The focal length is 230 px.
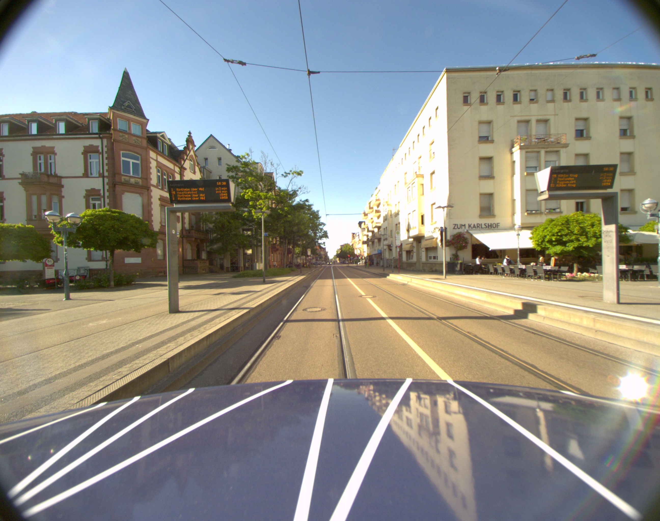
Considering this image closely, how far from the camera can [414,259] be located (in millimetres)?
30289

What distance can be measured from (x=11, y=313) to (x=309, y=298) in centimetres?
1060

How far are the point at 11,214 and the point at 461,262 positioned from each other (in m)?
40.8

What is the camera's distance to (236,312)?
6.43 meters

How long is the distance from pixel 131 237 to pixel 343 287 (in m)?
13.6

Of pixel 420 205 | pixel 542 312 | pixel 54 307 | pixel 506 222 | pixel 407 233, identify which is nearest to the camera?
pixel 542 312

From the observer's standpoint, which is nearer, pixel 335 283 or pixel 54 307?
pixel 54 307

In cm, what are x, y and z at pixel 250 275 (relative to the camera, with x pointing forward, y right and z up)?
(2190, -764, -121)

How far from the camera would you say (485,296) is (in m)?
7.92

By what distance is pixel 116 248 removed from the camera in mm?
14864

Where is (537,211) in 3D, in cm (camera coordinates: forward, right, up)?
(2017, 1799, 453)

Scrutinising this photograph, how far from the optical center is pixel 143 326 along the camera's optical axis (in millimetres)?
5500

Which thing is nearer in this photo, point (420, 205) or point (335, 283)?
point (335, 283)

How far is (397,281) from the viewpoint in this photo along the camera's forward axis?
1666 cm

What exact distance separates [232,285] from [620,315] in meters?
16.4

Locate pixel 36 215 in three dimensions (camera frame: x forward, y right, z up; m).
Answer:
(21.22, -26.95, 4.39)

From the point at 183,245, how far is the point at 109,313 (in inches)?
947

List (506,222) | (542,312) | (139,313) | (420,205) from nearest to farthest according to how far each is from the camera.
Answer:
(542,312), (139,313), (506,222), (420,205)

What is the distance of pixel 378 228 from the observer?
2263 inches

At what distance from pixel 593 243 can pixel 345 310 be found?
1586 centimetres

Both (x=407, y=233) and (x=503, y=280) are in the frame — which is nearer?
(x=503, y=280)

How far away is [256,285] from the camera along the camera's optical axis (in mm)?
14147

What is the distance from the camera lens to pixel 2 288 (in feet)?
50.2
